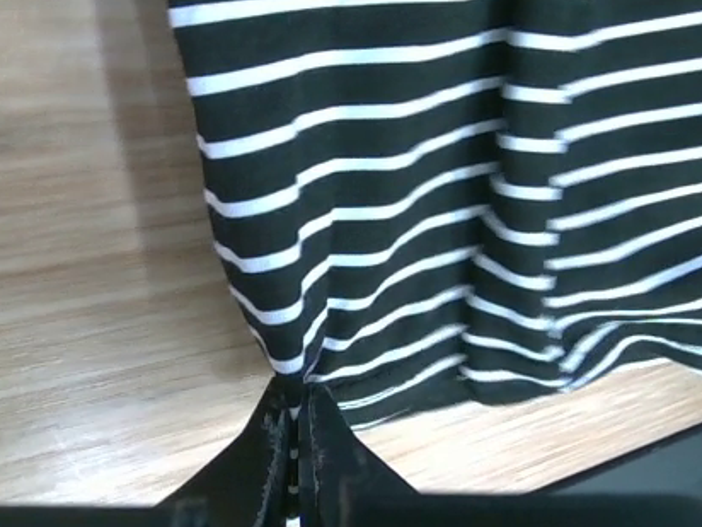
How much distance separates the camera from the spot at [665, 335]? Answer: Roughly 8.0 inches.
Find the depth of the spot at [372, 43]. Answer: About 5.1 inches.
Depth to the spot at [401, 212], please. Answer: About 5.8 inches from the camera.
Which one is deeper in the image, the spot at [588, 157] or the spot at [455, 468]? Answer: The spot at [455, 468].
Compare the depth of the spot at [621, 183] and the spot at [416, 40]; which is closer to the camera? Answer: The nearer one is the spot at [416, 40].
Between the spot at [372, 43] and the spot at [455, 468], what's the distance? Answer: Roughly 5.8 inches.
Say how far the spot at [665, 335] is from the spot at [401, 212]. Answer: ~4.1 inches
